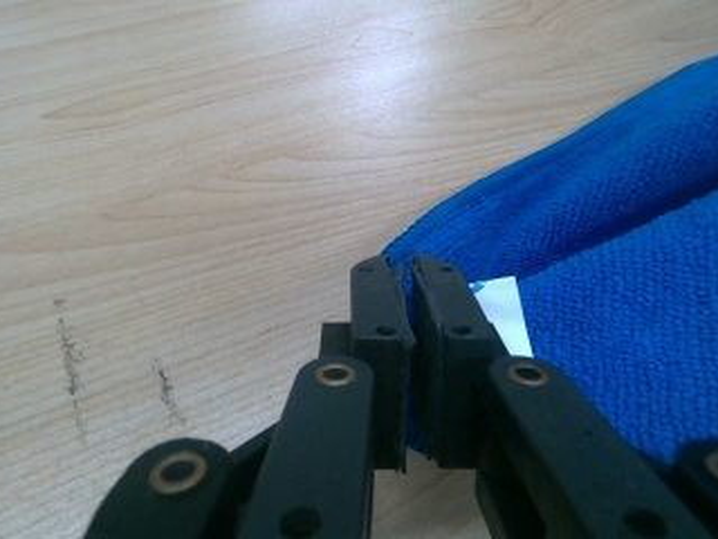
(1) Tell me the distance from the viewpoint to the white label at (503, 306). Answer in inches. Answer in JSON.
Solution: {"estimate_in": 4.9}
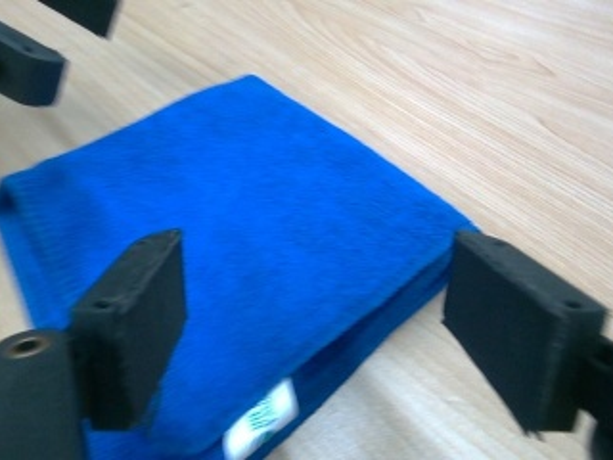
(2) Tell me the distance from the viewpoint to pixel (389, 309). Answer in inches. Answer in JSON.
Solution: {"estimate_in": 5.9}
